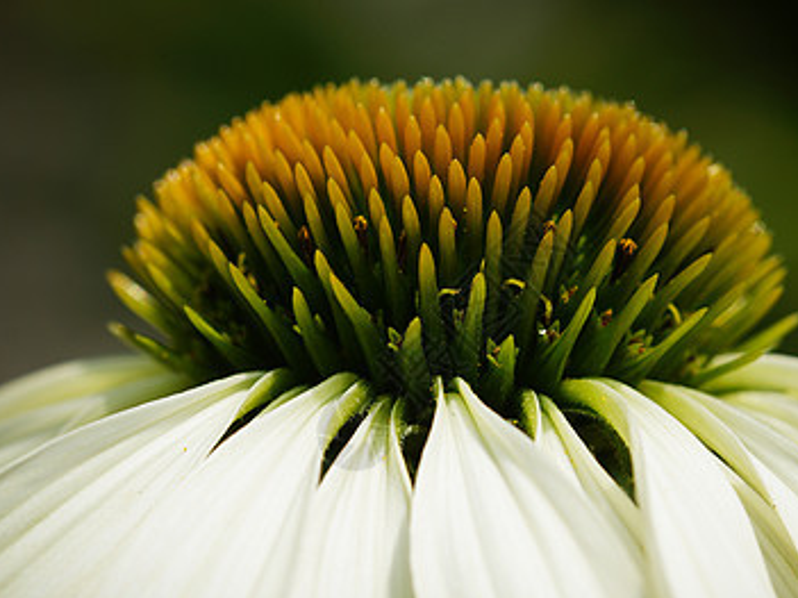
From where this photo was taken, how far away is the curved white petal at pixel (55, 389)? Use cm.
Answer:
5
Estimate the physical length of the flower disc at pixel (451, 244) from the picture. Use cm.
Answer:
3
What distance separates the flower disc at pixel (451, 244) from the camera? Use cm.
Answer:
4
